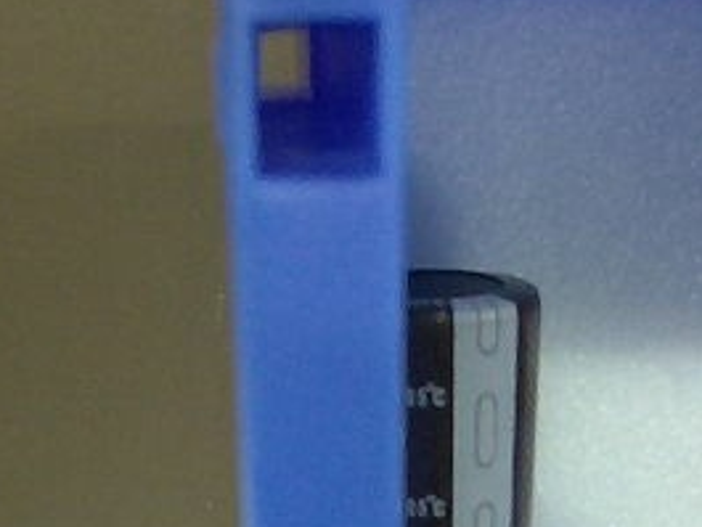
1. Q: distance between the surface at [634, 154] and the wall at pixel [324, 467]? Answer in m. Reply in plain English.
Going straight from the surface at [634, 154] to the wall at pixel [324, 467] covers 0.146 m.
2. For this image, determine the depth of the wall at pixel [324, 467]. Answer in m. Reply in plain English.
The estimated depth of the wall at pixel [324, 467] from the camera is 0.080 m.
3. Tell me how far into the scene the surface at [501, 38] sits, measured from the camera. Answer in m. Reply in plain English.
The distance from the camera to the surface at [501, 38] is 0.211 m.
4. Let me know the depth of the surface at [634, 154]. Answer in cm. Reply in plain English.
Measured from the camera, the surface at [634, 154] is 21.4 cm away.
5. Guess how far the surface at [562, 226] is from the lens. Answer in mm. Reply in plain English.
The surface at [562, 226] sits 215 mm from the camera.
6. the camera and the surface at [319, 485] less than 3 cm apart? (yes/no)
no
